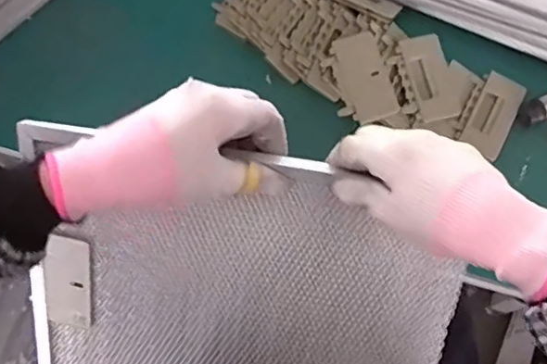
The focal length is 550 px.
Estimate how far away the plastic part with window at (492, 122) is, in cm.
55.1
